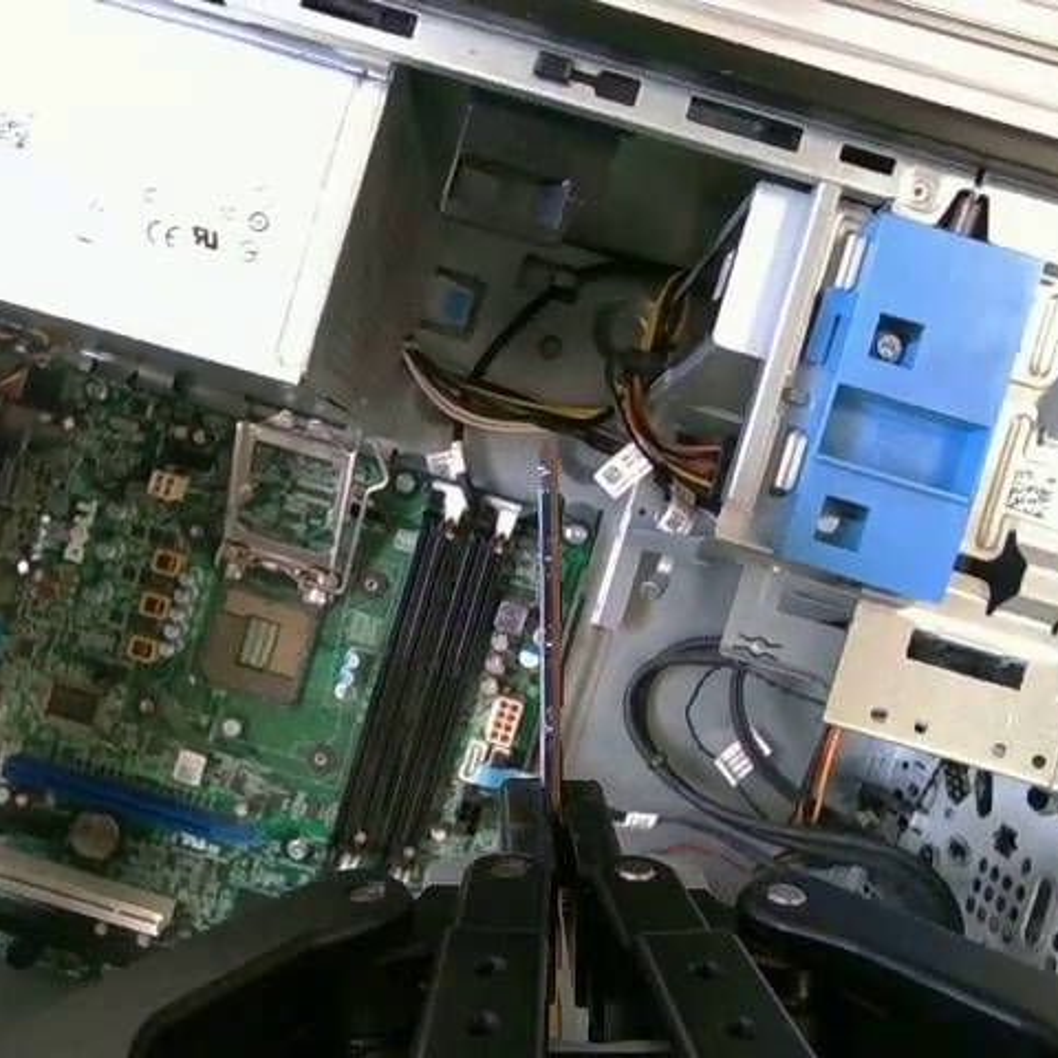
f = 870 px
For a person standing where the camera is and facing the same way, which hand, left or right, is nearer to the blue drive bracket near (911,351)?
right

Which half of a non-mirrored copy of this photo contains the blue drive bracket, left or right?
right

